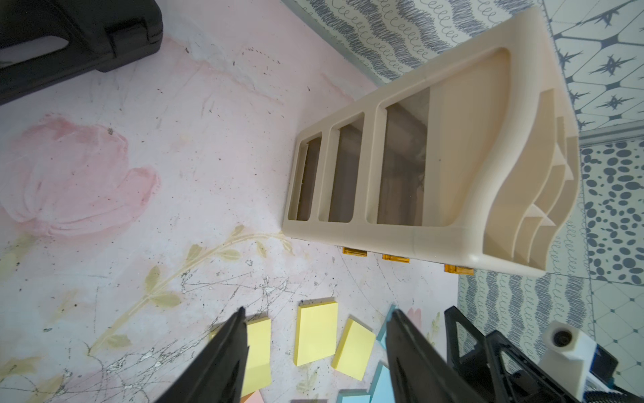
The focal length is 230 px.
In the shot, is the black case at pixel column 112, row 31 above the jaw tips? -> Yep
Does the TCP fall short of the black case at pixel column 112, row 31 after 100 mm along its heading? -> Yep
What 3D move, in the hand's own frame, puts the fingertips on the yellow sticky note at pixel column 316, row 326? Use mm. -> 2 mm to the left, then 246 mm down, then 170 mm forward
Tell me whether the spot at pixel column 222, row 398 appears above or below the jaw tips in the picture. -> Below
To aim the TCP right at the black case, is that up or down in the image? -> Up
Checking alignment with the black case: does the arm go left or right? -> Left
